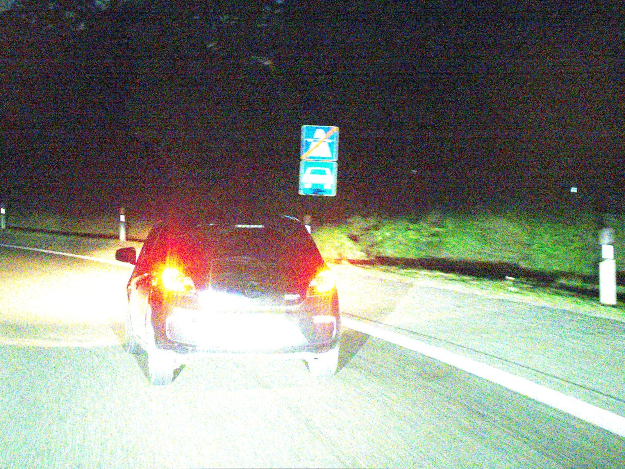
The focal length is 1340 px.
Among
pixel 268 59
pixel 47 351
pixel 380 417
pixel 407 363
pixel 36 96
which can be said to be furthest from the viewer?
pixel 36 96

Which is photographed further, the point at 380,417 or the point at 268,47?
the point at 268,47

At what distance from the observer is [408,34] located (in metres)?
34.5

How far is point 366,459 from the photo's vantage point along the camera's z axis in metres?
8.13

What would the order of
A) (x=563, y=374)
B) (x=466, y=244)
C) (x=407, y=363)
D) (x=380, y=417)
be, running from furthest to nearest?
(x=466, y=244) → (x=407, y=363) → (x=563, y=374) → (x=380, y=417)

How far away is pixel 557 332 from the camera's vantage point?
50.8 feet

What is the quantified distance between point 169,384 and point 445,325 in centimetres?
641

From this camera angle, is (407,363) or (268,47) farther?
(268,47)

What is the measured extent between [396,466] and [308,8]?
3763cm

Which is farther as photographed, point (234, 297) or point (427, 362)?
point (427, 362)

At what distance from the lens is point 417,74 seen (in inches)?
1386

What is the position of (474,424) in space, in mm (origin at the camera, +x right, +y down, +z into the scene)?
(1133, 1317, 9384)

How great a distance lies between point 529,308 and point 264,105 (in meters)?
25.9

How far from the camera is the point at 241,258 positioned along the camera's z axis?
10.4m

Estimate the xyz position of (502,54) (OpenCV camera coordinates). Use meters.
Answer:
(4.44, -4.18, 31.31)

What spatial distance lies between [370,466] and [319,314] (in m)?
2.51

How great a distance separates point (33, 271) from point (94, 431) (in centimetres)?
1933

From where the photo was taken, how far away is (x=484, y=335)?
15.1 metres

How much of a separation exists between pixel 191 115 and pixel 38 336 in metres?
25.6

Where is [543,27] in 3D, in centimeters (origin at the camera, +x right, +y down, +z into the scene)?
(542, -482, 3148)

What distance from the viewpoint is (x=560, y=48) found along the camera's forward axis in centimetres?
3087

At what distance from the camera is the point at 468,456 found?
8.18 m

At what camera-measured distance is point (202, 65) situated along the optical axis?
4139 cm
